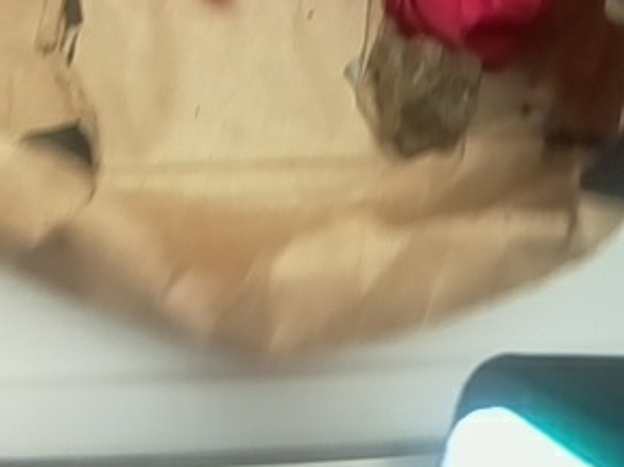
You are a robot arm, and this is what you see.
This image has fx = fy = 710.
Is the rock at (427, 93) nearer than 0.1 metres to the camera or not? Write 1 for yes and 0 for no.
0
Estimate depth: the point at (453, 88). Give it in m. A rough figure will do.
0.22
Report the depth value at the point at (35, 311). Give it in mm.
222
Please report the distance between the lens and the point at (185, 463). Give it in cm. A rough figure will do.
23
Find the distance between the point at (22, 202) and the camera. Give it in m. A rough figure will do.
0.11
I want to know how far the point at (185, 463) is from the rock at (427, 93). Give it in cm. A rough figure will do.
14
